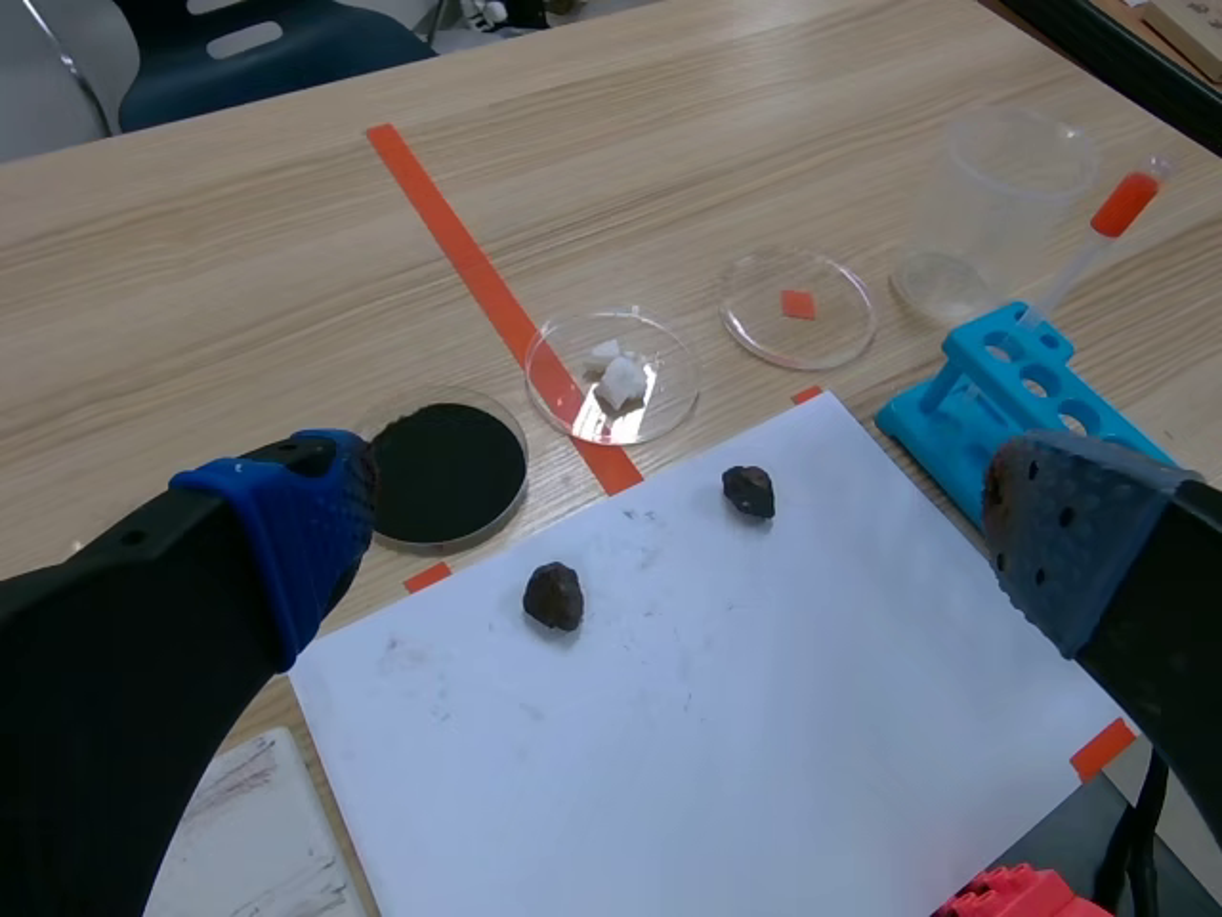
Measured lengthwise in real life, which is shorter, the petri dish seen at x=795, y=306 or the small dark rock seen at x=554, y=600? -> small dark rock
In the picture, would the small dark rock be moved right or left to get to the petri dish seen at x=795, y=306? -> right
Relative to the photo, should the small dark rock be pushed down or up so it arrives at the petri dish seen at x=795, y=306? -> up
